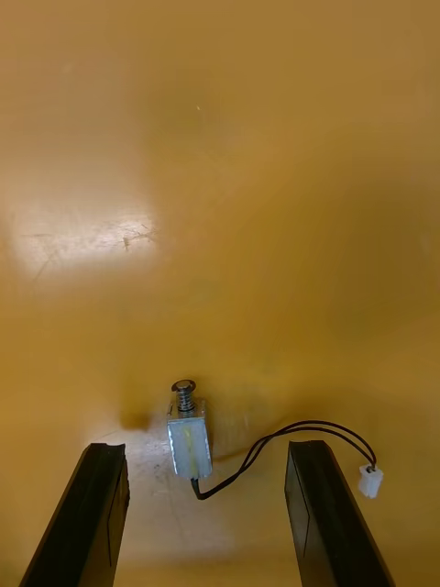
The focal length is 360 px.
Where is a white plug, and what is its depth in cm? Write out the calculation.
Location: (368, 480)
Endpoints: (369, 498), (371, 466)
Size in the image = √((371 − 369)² + (498 − 466)²) = 32 px
True size ≈ 1.0 cm
Distance from the camera = focal length × true size ÷ size in the image = 360 × 1.0 ÷ 32 = 11.2 cm
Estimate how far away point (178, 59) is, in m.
0.092
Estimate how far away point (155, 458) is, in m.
0.117
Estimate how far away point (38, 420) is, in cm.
11.7
